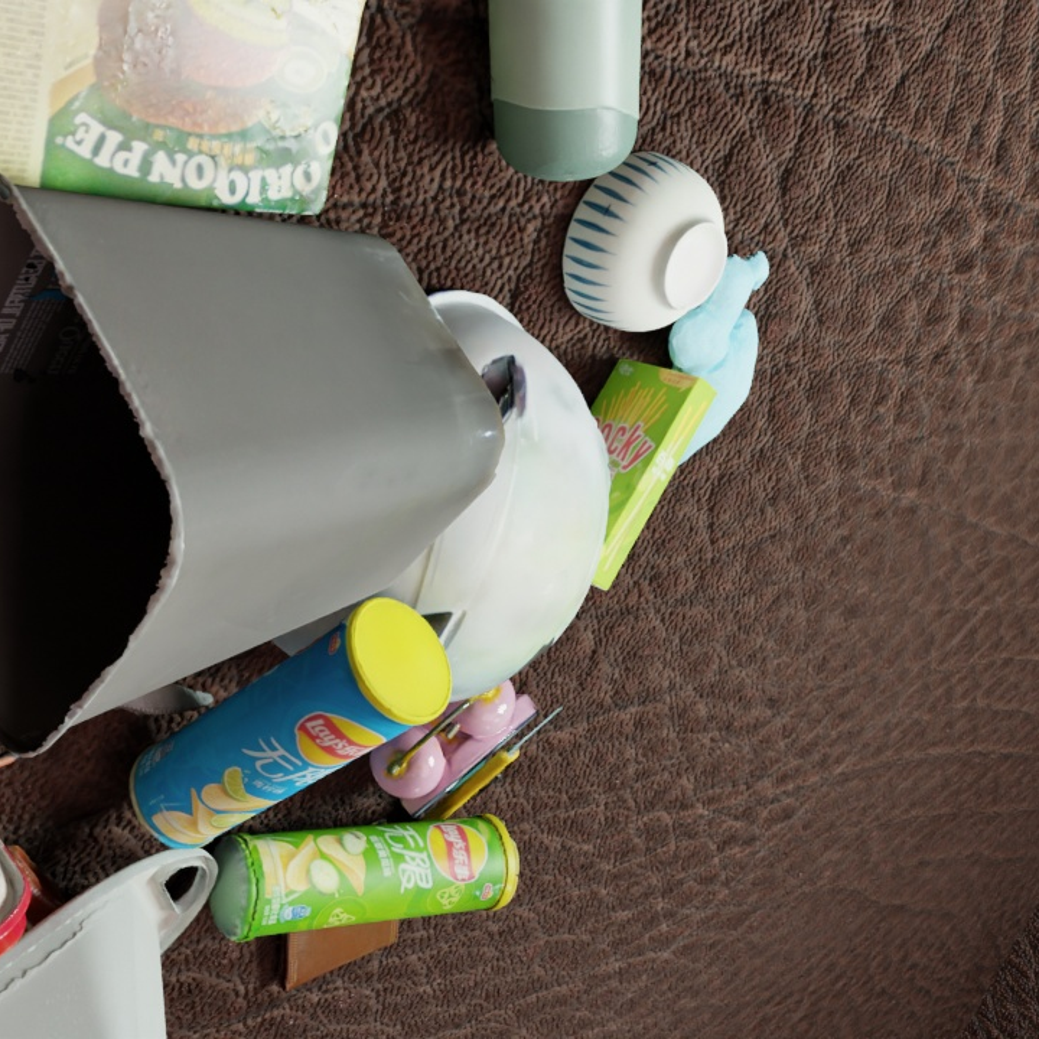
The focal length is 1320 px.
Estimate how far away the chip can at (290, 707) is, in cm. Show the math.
Edges: (132, 804), (438, 637)
Physical size parallel to the image plane ≈ 19.8 cm
Apparent size = √((438 − 132)² + (804 − 637)²) = 349 px
Distance = focal length × physical size ÷ apparent size = 1320 × 19.8 ÷ 349 = 74.9 cm
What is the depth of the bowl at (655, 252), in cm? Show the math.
Edges: (644, 152), (644, 332)
Physical size parallel to the image plane ≈ 11.8 cm
Apparent size = 332 − 152 = 180 px
Distance = focal length × physical size ÷ apparent size = 1320 × 11.8 ÷ 180 = 86.5 cm
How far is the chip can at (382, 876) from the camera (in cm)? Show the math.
Edges: (211, 892), (519, 867)
Physical size parallel to the image plane ≈ 21.9 cm
Apparent size = √((519 − 211)² + (892 − 867)²) = 309 px
Distance = focal length × physical size ÷ apparent size = 1320 × 21.9 ÷ 309 = 93.6 cm
